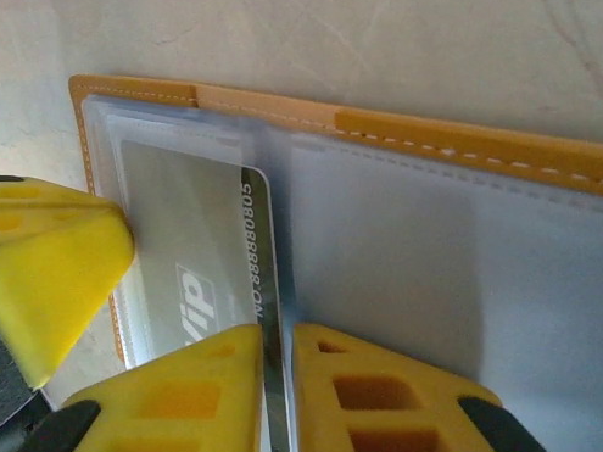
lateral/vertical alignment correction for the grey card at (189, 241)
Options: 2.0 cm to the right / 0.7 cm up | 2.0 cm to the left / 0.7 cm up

2.0 cm to the left / 0.7 cm up

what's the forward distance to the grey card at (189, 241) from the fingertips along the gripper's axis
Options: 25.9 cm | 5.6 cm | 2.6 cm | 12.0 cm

2.6 cm

